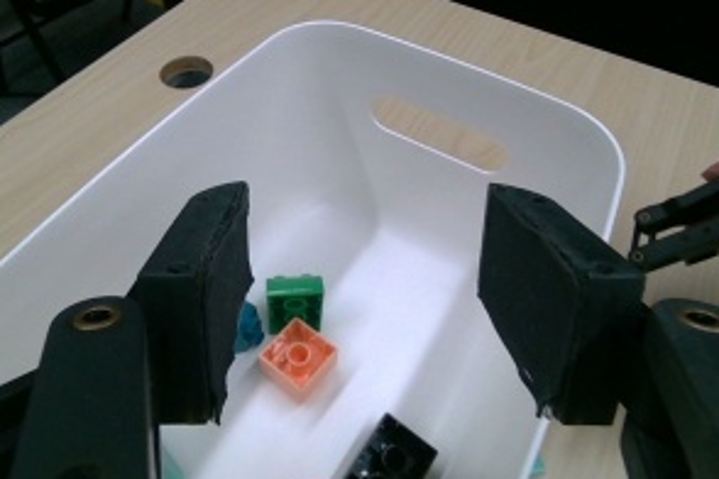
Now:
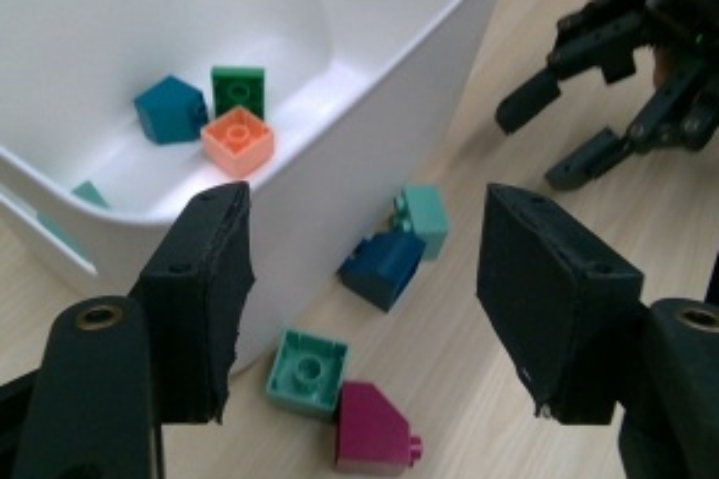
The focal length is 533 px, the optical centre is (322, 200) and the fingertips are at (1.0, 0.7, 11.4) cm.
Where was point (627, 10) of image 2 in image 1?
[716, 213]
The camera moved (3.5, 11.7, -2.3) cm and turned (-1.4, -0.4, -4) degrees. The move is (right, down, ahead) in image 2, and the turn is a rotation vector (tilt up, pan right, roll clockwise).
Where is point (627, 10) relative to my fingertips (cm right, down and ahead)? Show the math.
Same point in image 1: (716, 213)
Lens distortion: small
Without the rotation = (716, 213) rotated by (1.4, 0.4, 4) degrees = (720, 228)
Shift in y = 228 - 10 = 218 px
Pixels from centre = 228 - 200 = 28 px
Depth = (focal length × move down - pixels from centre × move ahead) / shift = (533 × 11.7 - 28 × (-2.3)) / 218 = (6236.1 - (-64.4)) / 218 = 6300.5 / 218 = 28.9 cm
Right of the camera ≈ 16.7 cm
Down from the camera ≈ -10.4 cm
Offset = (right, down, depth) - fingertips = (16.7, -10.4, 28.9) - (1.0, 0.7, 11.4) = (15.7, -11.1, 17.5) cm
Would closing now pinch that exact spot? no
